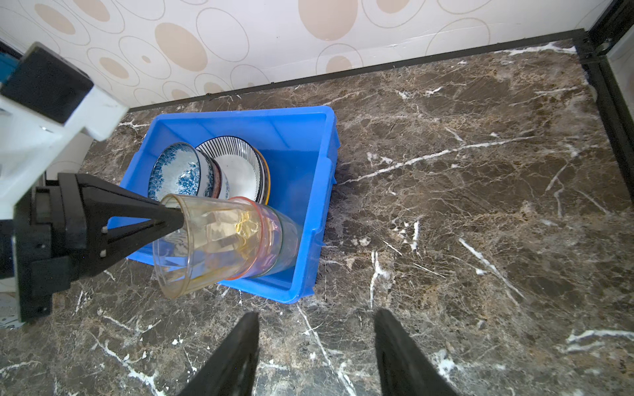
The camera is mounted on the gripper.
How far forward along the gripper's pointing direction does the amber tumbler at (205, 240) sit relative to the gripper's fingertips?
A) 15 cm
B) 8 cm
B
How far past the fingertips, in the pointing direction, is the blue plastic bin at (301, 144)?
A) 33 cm
B) 69 cm
C) 144 cm
A
How far off is the blue floral bowl at (177, 172) from whoever took this picture?
A) 19 cm
B) 36 cm
C) 10 cm
B
What's the forward offset of the striped-rim plate at (240, 164) from the fingertips along the tool axis?
A) 15 cm
B) 32 cm
B
Say whether the striped-rim plate at (240, 164) is left of the gripper.
A) Yes
B) No
A
